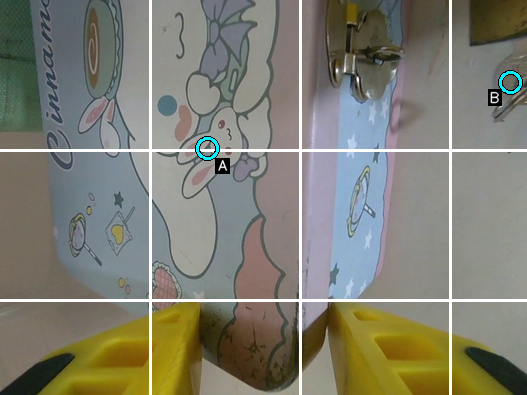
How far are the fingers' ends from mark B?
102 mm
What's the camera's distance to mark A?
77 mm
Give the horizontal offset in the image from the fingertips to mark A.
15 mm left
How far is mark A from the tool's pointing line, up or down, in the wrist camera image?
49 mm up
